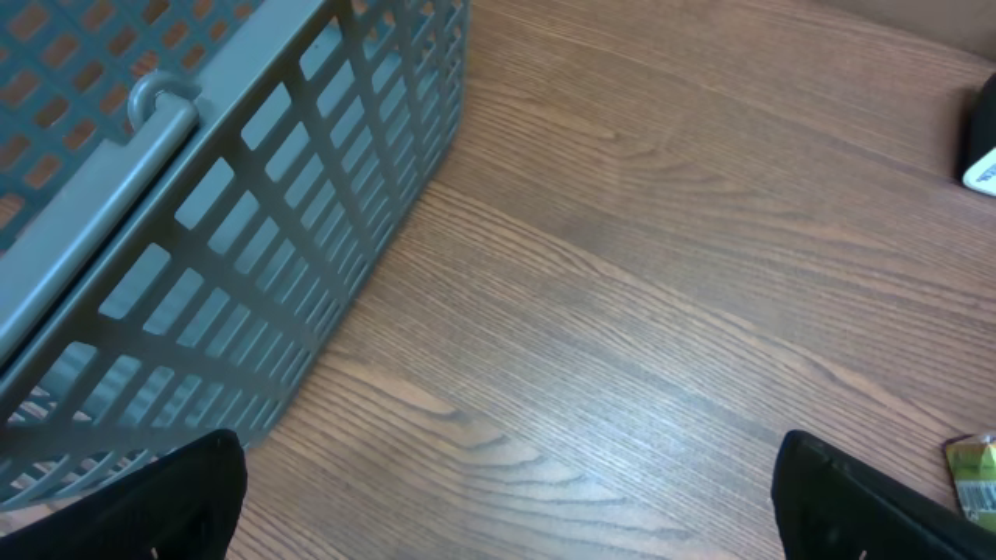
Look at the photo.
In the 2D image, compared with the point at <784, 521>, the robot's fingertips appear higher.
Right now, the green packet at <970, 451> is 44cm from the gripper tips.
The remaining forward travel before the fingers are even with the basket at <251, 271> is 13cm.
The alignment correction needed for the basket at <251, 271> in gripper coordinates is 11cm to the left and 2cm down.
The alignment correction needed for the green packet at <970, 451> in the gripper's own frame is 34cm to the right and 20cm down.
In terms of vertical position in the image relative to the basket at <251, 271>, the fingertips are further down.
